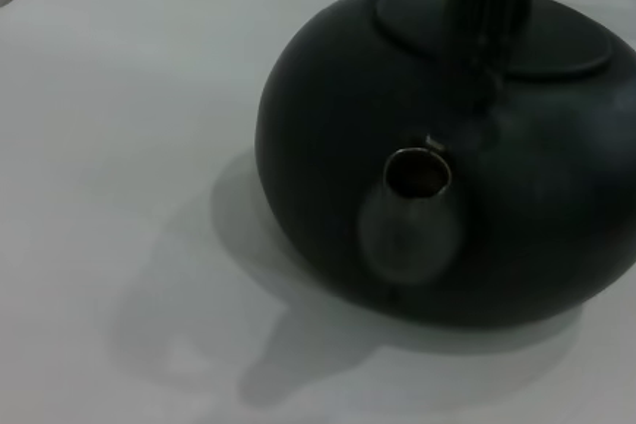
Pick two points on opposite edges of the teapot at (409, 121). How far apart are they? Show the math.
Physical size ~ 11.5 cm
Edges: (263, 188), (608, 31)
Apparent size = sqrt((608 - 263)**2 + (188 - 31)**2) = 379 px
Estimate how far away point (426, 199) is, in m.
0.205
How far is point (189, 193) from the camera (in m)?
0.343
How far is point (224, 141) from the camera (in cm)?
37.9
